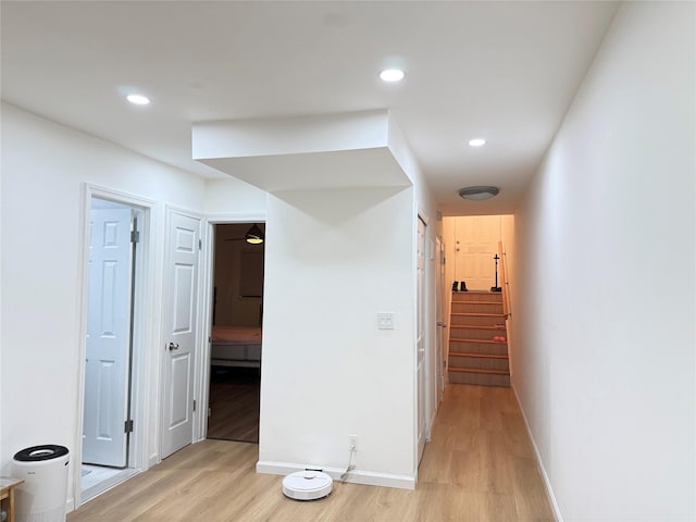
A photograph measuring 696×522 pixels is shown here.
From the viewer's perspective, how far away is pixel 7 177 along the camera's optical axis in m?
2.55

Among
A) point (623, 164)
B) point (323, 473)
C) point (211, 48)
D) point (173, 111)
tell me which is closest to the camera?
point (623, 164)

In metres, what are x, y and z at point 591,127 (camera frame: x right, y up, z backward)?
(1.05, 0.58, -2.04)

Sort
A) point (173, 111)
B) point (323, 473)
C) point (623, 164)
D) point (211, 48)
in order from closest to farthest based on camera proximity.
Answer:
point (623, 164)
point (211, 48)
point (173, 111)
point (323, 473)

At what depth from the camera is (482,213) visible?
645 centimetres

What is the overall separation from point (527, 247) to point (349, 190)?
6.85ft

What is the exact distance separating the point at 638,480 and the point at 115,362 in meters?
3.48

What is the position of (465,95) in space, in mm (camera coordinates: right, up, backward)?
(594, 835, -2373)

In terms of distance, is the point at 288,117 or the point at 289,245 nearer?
the point at 288,117

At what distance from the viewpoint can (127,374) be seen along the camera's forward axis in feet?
12.0

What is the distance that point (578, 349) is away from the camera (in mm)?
2314

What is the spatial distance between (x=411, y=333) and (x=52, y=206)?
8.03 feet

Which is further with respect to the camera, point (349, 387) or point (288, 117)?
point (349, 387)

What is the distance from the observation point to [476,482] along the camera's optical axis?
343 cm

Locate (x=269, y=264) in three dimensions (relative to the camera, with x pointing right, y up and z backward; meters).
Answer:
(-0.62, -0.03, -3.70)

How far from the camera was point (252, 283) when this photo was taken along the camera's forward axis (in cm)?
866

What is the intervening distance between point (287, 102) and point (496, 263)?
7.18 meters

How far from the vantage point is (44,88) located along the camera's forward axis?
238cm

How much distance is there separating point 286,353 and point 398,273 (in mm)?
1061

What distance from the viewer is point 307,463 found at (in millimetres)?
3521

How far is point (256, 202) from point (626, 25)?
3.28m

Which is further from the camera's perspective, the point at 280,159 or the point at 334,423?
the point at 334,423

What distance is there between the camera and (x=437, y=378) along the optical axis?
570 centimetres
